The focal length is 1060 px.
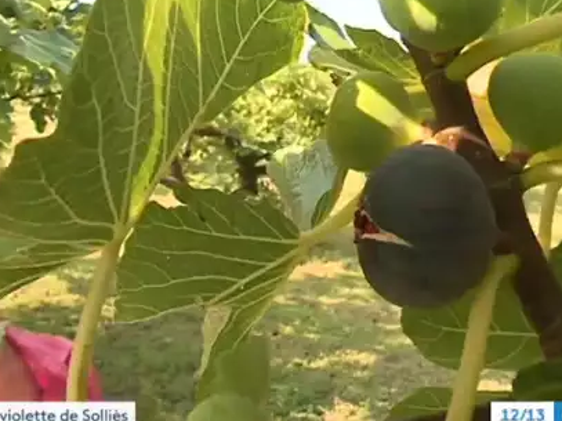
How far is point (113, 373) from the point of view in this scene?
10.1ft

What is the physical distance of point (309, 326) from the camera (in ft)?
11.9

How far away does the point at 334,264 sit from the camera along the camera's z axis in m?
4.12

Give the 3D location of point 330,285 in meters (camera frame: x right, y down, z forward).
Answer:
(0.19, 0.28, 3.96)

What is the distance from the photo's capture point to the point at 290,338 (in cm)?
347

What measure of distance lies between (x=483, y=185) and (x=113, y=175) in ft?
0.49

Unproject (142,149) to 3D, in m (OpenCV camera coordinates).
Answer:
(-0.06, -0.02, 0.44)

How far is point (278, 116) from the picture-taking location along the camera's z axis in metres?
3.47

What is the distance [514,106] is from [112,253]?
18cm

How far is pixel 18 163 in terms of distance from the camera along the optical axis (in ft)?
1.33

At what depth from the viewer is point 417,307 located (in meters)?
0.37

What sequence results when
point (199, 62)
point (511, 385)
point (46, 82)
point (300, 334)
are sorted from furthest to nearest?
point (300, 334), point (46, 82), point (199, 62), point (511, 385)

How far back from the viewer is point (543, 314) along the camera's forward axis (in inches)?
15.0

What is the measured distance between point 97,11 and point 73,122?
4 cm

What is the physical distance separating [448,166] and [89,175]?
0.49 feet

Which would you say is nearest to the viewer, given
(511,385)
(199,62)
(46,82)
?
(511,385)

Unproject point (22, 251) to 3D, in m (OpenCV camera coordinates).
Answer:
(-0.11, 0.02, 0.44)

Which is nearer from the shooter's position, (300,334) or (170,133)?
(170,133)

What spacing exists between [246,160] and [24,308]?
1.02 metres

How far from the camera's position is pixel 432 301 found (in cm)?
37

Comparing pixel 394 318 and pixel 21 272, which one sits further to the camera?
pixel 394 318

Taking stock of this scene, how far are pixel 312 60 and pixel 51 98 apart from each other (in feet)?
6.40

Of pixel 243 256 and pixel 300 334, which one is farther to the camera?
pixel 300 334
